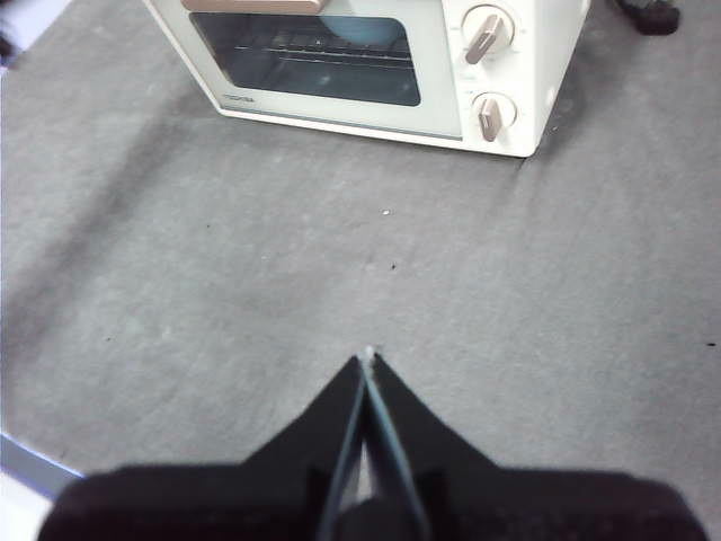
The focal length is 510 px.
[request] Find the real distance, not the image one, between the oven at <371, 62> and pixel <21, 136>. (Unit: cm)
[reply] 57.9 centimeters.
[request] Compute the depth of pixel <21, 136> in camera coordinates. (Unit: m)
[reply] 0.727 meters.
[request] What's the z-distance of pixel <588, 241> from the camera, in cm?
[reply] 42.3 centimeters.
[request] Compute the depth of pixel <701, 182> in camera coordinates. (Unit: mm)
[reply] 424 millimeters.
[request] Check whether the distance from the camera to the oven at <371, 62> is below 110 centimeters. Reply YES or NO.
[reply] YES.
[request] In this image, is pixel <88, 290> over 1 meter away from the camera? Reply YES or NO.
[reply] NO.
